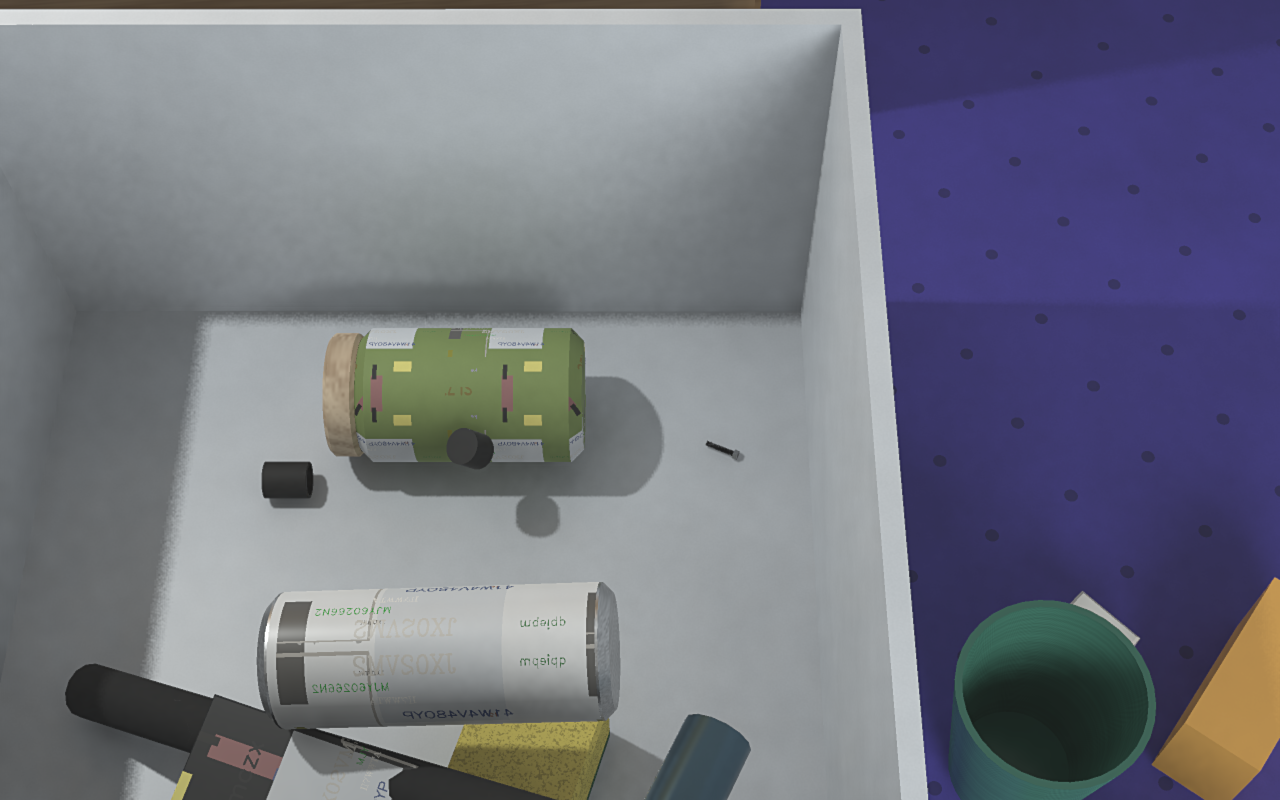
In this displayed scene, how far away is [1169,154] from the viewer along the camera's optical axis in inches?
37.36

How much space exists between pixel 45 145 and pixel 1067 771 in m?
0.546

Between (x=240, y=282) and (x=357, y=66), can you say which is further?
(x=240, y=282)

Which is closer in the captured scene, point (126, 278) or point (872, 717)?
point (872, 717)

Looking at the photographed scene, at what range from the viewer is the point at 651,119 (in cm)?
75.9

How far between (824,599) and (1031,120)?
0.343m

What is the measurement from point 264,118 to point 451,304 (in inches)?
6.51

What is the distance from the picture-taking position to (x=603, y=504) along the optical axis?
2.741ft

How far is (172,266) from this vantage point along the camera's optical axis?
859 mm

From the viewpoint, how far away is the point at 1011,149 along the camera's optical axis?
37.45 inches

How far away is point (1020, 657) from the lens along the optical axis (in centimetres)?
73.9

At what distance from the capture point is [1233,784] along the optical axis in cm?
73.5

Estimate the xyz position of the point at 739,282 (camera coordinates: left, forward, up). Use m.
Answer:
(-0.051, 0.870, 0.060)

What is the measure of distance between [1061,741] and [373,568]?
0.333m

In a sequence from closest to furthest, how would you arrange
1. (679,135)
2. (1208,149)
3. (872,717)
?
(872,717)
(679,135)
(1208,149)

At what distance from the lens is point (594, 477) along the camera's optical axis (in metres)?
0.843

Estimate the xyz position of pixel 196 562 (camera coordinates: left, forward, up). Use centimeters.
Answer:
(21.5, 82.0, -7.9)
